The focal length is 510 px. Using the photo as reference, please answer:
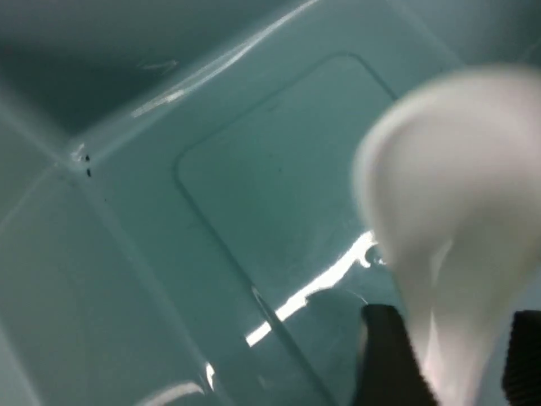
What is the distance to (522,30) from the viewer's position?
197mm

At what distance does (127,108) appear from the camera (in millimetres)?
221

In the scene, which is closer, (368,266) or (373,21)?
(368,266)

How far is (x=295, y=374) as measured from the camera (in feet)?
0.605

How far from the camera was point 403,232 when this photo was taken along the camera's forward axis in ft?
0.640

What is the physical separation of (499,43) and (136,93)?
0.151 m

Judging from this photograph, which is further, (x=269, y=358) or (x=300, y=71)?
(x=300, y=71)

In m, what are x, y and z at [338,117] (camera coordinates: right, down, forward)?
(0.029, -0.036, 0.215)

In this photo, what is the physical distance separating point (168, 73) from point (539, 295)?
17.3 cm

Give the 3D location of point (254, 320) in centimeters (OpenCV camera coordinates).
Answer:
(-0.6, 4.4, 19.1)

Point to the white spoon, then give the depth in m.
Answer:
(468,186), 0.199 m

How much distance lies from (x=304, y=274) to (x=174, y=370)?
5.9 cm

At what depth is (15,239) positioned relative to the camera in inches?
5.70

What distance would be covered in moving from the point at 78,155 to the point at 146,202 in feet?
0.121

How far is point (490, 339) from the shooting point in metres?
0.182

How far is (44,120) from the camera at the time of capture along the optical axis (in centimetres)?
20.6

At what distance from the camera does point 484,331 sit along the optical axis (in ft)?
0.599
